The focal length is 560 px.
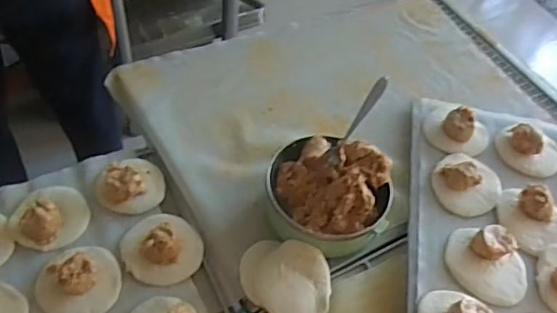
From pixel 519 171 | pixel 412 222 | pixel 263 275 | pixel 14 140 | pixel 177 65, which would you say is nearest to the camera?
pixel 263 275

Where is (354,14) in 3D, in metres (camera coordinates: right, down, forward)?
(0.127, -0.236, 0.940)

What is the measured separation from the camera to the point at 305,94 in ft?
2.738

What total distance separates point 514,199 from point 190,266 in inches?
16.57

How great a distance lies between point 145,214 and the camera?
26.95 inches

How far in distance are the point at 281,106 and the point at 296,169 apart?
0.169 m

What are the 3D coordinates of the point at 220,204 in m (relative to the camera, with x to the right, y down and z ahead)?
(-0.070, 0.058, 0.684)

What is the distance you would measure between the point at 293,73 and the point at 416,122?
0.199 metres

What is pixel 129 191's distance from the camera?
666 mm

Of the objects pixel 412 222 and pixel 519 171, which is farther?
pixel 519 171

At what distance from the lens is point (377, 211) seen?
0.646m

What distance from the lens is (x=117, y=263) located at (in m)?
0.626

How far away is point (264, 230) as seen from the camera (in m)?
0.671

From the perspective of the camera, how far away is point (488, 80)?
2.928 feet

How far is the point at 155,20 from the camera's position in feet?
6.569

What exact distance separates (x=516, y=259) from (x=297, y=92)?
375 mm

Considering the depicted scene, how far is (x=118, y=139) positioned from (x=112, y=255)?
761mm

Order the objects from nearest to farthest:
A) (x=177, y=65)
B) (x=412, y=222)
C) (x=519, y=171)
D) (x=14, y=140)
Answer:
(x=412, y=222), (x=519, y=171), (x=177, y=65), (x=14, y=140)

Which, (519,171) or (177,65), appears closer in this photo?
(519,171)

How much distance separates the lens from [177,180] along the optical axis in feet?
2.284

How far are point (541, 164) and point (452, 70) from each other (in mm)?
204

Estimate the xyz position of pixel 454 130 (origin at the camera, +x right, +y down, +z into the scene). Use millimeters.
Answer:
(241, -35, 768)

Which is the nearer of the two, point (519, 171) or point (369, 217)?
point (369, 217)
